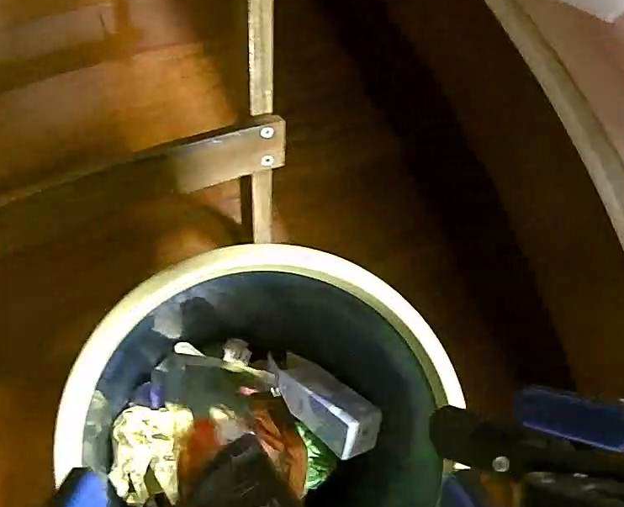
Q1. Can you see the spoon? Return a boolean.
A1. False

Q2. Camera-wise, the point at (352, 354) or the point at (56, 104), which is closer?
A2. The point at (352, 354).

